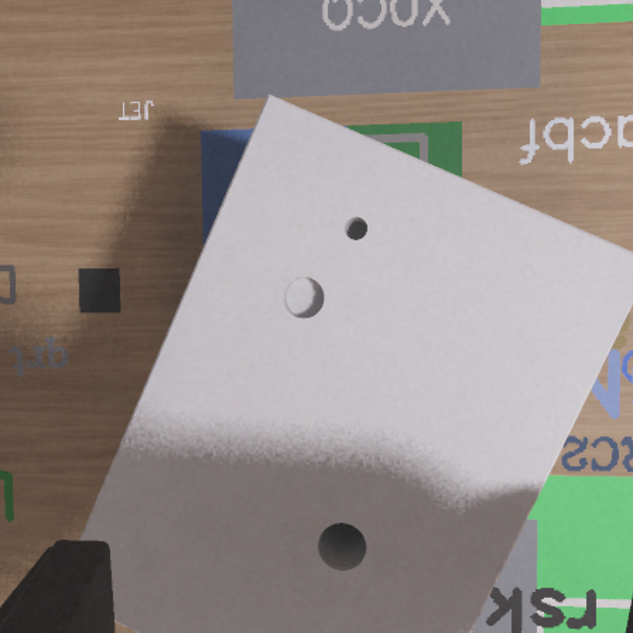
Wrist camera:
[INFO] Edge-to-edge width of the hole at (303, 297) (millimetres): 8
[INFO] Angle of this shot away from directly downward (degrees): 7
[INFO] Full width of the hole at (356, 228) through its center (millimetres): 4
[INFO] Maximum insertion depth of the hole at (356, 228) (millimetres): 8
